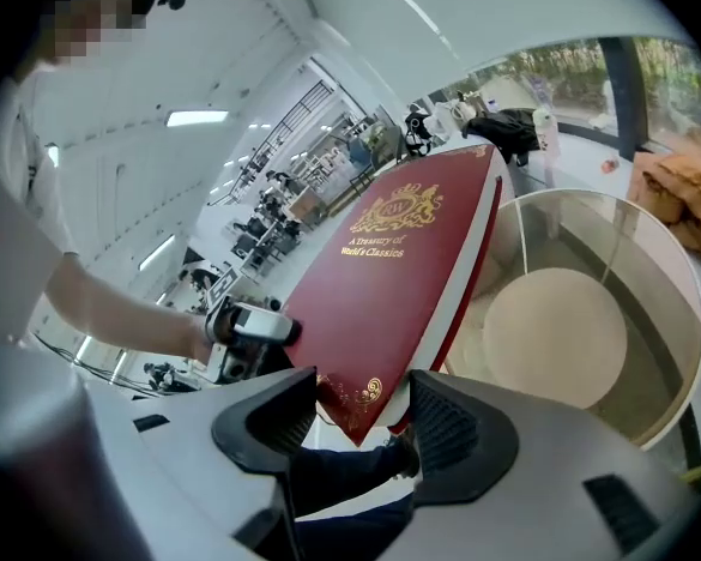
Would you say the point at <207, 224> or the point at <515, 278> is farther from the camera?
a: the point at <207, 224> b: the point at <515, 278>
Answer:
a
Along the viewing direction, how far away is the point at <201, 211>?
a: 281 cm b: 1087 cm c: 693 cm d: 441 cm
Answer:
d
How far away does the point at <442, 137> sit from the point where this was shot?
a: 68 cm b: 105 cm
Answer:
b
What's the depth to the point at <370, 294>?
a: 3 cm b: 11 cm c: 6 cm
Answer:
b
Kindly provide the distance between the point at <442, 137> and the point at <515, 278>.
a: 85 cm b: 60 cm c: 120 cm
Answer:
c
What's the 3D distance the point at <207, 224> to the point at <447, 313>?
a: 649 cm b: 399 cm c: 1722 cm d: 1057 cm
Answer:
a
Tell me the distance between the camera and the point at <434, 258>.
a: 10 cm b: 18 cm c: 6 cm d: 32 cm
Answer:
a
